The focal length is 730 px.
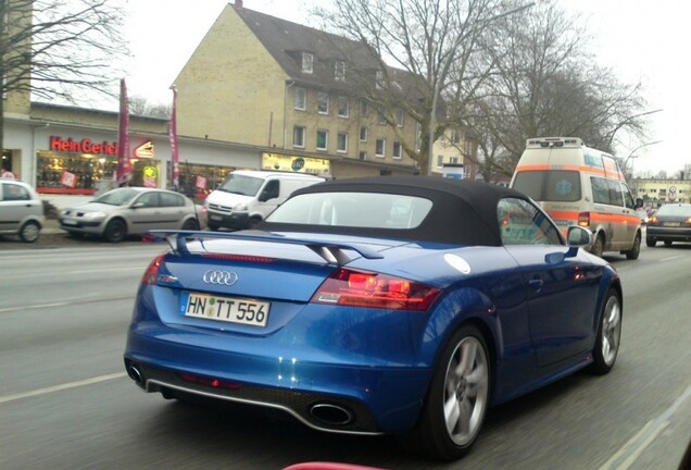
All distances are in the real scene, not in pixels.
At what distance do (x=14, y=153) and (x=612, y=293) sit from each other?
104ft

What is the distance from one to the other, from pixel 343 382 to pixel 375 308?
0.38 metres

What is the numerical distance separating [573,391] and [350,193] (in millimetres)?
2246

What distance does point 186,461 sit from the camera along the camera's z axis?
3703 mm

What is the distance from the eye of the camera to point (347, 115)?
56.1 meters

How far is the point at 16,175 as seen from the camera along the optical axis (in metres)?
32.5

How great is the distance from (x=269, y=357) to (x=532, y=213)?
272 cm

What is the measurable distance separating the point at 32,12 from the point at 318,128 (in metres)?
31.7

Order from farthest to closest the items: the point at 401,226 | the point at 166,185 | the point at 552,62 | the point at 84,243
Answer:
1. the point at 552,62
2. the point at 166,185
3. the point at 84,243
4. the point at 401,226

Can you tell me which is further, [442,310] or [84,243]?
[84,243]

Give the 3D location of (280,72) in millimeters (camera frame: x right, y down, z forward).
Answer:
(-4654, -11694, 52250)

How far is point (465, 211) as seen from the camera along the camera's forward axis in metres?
4.61

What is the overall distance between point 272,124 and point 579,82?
70.1ft

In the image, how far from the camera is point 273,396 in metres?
3.44

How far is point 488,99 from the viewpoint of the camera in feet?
152

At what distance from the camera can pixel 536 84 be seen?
4947 cm

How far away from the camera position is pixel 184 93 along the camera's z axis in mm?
57406

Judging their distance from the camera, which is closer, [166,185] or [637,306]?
[637,306]

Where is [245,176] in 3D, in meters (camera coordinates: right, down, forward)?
(-3.49, -2.02, 25.17)

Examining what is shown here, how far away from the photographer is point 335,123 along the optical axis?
2188 inches

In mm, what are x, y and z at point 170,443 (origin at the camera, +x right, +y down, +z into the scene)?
(-961, 1139, 3975)

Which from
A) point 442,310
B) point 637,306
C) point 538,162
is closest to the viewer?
point 442,310

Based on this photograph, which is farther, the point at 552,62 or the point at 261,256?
the point at 552,62
